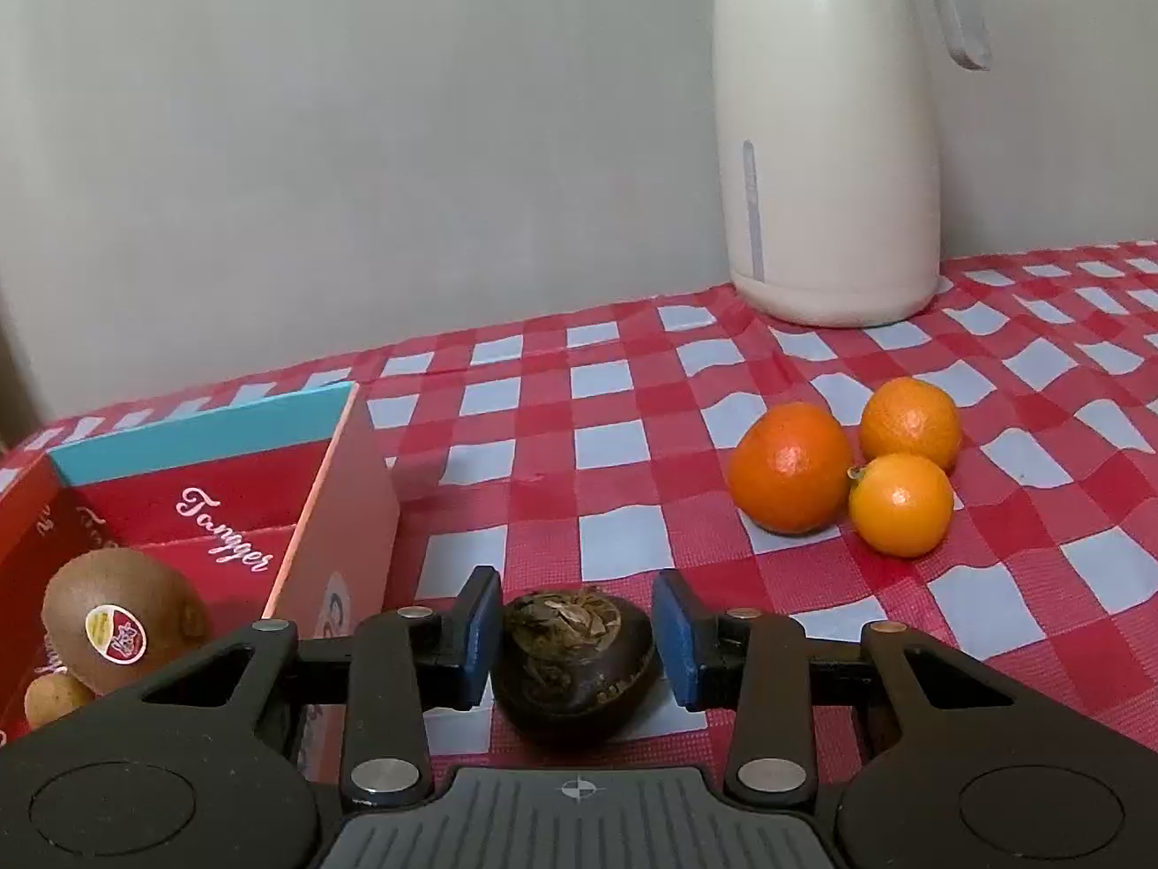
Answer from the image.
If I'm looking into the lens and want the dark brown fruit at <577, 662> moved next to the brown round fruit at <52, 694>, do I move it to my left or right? right
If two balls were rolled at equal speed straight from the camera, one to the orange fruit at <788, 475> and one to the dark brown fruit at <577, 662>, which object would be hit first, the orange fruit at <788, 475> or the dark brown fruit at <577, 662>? the dark brown fruit
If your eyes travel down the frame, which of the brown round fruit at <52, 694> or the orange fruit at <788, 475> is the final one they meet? the brown round fruit
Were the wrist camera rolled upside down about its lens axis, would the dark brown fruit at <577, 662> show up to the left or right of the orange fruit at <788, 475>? right
